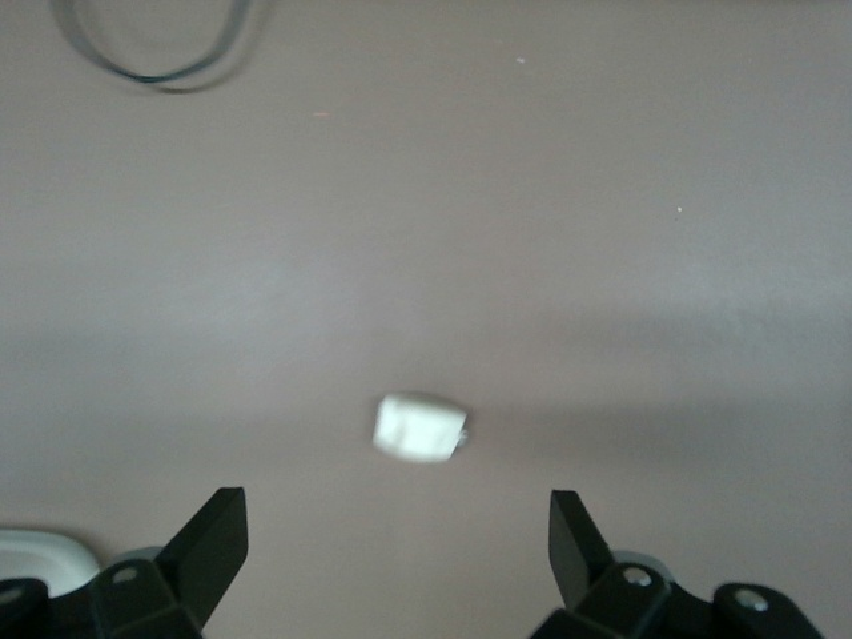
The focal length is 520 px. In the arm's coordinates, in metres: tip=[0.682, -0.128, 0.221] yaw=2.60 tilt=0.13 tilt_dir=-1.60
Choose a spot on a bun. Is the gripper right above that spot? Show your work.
Bun: pixel (420, 427)
Going straight down, the gripper lands at: (435, 418)
Offset right in the image ≈ -0.012 m
Offset up in the image ≈ -0.007 m
Image right, in the arm's axes = (cos(yaw), sin(yaw)) = (cos(2.60), sin(2.60)) = (-0.857, 0.516)
Image up, in the arm's axes = (-sin(yaw), cos(yaw)) = (-0.516, -0.857)
Move = offset right × image right + offset up × image up = -0.012 × (-0.857, 0.516) + (-0.007) × (-0.516, -0.857) = (0.014, 0.000) m
Target = tip + move = (0.682, -0.128) + (0.014, 0.000) = (0.696, -0.128) m
Distance to move = √(0.014² + 0.000²) = 0.014 m
Lined up (within 0.02 m)? 0.014 < 0.02, so yes
